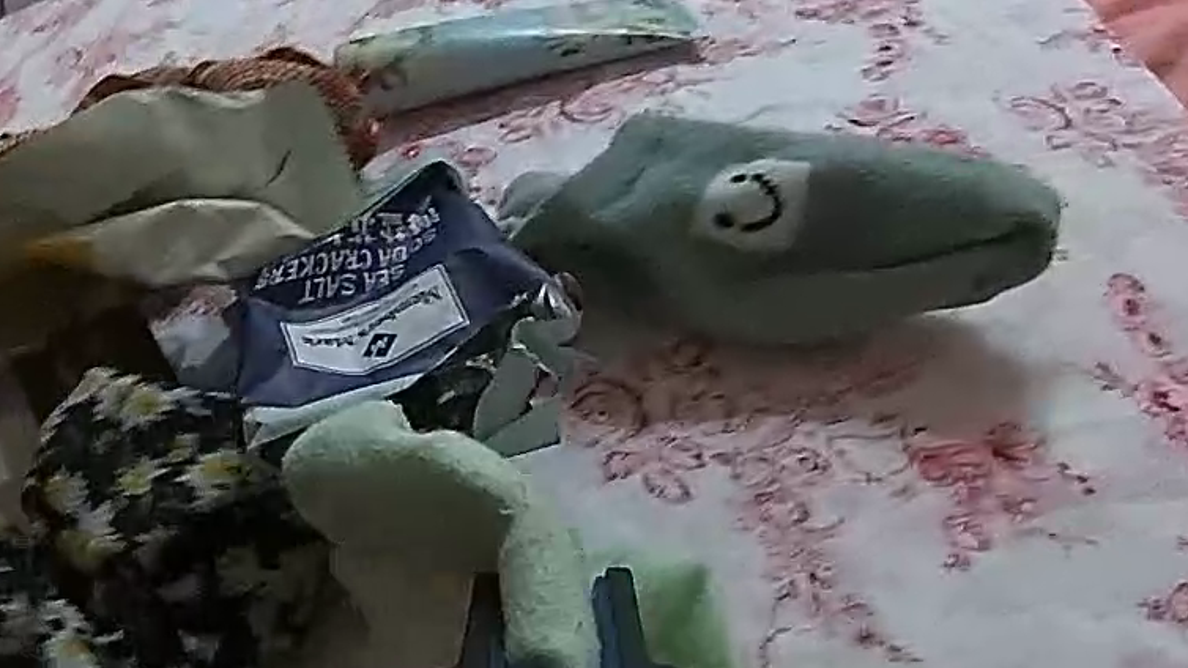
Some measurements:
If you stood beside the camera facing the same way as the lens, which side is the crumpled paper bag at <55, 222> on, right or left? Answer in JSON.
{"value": "left"}
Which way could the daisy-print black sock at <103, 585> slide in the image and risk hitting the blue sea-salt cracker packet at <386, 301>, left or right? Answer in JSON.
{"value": "right"}
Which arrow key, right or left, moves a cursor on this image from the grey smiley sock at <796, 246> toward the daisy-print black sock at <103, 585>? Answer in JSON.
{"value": "left"}
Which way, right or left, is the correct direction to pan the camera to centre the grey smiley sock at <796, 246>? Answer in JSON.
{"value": "right"}
